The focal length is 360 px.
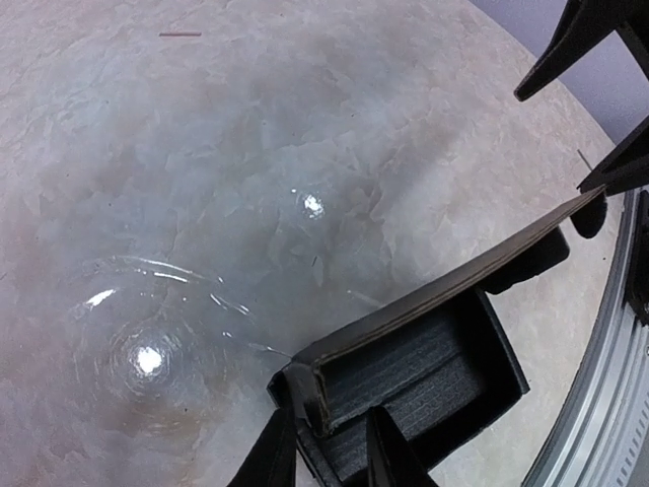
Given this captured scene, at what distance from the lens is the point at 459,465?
0.182 meters

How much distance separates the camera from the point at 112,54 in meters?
0.220

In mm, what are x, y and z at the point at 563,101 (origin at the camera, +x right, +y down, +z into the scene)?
(303, -181, 363)

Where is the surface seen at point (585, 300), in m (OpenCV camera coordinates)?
(0.229, 0.050, 0.256)

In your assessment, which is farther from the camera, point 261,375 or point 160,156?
point 160,156

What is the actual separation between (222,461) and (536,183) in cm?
32.3

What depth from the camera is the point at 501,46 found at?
14.33 inches

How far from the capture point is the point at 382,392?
18.5 cm

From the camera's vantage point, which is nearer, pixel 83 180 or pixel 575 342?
pixel 83 180

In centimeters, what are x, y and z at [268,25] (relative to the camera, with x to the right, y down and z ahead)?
(-5.0, -18.9, 26.8)

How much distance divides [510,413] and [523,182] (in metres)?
0.192

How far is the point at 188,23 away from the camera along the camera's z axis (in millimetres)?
249

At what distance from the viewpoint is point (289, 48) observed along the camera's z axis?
26.3 cm

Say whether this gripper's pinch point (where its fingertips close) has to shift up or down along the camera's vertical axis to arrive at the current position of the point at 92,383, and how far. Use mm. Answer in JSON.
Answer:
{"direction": "down", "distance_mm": 22}

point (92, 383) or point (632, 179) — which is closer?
point (632, 179)

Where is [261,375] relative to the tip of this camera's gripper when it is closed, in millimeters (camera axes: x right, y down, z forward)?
(-35, 17, 82)

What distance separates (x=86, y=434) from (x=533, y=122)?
45.1 centimetres

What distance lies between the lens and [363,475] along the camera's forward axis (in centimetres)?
16.6

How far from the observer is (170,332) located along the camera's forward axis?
0.562 feet

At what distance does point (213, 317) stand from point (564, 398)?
0.260m

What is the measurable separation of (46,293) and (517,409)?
30.5 centimetres

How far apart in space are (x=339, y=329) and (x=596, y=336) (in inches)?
9.48

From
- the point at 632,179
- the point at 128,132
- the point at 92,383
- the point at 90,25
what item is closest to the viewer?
the point at 632,179

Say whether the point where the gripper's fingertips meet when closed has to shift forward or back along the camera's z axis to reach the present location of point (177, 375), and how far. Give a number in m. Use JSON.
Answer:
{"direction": "forward", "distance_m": 0.071}

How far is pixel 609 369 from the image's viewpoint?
0.780 ft

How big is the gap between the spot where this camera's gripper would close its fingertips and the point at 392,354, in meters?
0.106

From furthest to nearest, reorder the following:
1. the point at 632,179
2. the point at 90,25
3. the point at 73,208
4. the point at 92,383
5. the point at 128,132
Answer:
the point at 90,25
the point at 128,132
the point at 73,208
the point at 92,383
the point at 632,179
